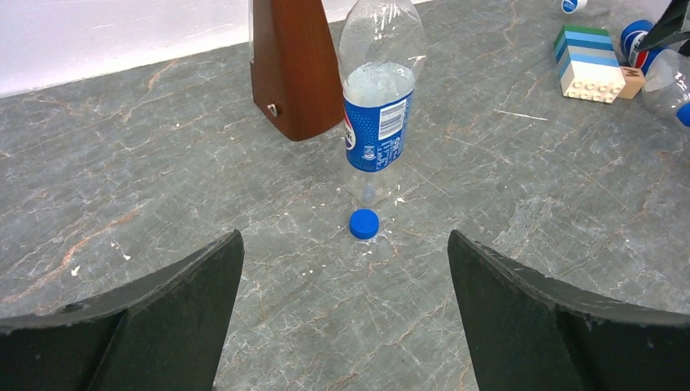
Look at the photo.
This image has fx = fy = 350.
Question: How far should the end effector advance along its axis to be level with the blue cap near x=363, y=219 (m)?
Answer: Measured along the approach axis, the fingertips are short of the blue cap near x=363, y=219 by 0.129m.

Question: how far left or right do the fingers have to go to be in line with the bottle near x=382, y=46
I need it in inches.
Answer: To line the gripper up with the bottle near x=382, y=46, it needs to move 0.9in to the right.

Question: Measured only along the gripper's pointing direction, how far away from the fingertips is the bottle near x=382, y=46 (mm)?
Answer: The along-axis distance from the fingertips to the bottle near x=382, y=46 works out to 140mm.

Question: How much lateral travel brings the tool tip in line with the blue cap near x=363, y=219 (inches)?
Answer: The left/right gap between the gripper fingers and the blue cap near x=363, y=219 measures 0.6in to the right.

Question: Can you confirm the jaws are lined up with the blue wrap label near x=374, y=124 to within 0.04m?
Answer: No.

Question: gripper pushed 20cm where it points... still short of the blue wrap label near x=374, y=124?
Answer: No.

